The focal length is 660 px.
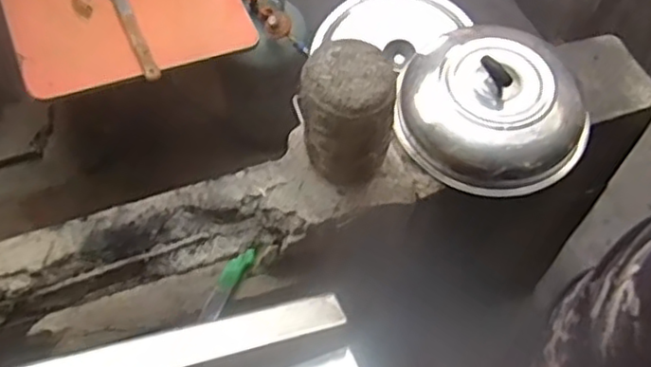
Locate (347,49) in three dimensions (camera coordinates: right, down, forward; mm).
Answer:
(24, -136, 672)

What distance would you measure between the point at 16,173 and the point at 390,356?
58.63 inches

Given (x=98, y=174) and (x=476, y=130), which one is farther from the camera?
(x=98, y=174)

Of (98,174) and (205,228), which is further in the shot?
(98,174)

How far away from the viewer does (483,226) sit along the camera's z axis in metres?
1.447

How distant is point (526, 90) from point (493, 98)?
4.5 cm

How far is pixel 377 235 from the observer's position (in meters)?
1.456

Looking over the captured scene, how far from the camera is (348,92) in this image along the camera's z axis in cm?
65.7

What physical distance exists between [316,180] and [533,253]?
0.787 metres

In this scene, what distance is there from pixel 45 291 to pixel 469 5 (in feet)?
6.903

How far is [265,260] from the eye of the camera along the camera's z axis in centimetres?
102.3

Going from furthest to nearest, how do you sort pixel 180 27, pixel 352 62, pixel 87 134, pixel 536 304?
pixel 87 134
pixel 180 27
pixel 536 304
pixel 352 62

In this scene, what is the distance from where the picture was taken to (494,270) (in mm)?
1452

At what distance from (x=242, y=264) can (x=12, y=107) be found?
5.139 ft

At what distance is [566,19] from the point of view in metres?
2.452

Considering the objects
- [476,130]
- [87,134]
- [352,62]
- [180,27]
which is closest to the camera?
[352,62]

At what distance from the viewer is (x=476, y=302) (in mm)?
1455

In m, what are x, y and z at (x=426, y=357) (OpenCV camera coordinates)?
(0.223, 0.376, 1.428)

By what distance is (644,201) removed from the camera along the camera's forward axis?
5.095 ft

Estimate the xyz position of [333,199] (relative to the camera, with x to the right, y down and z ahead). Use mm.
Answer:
(11, 20, 808)

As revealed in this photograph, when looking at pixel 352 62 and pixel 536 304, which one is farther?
pixel 536 304

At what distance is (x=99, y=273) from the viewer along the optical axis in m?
0.829

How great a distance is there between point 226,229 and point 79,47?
1.121m
